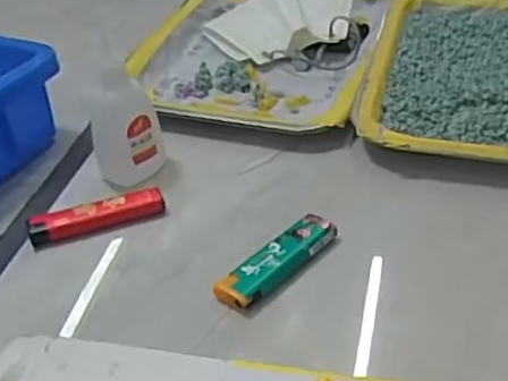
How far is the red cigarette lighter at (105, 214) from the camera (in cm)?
40.8
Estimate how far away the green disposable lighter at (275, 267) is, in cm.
37.9
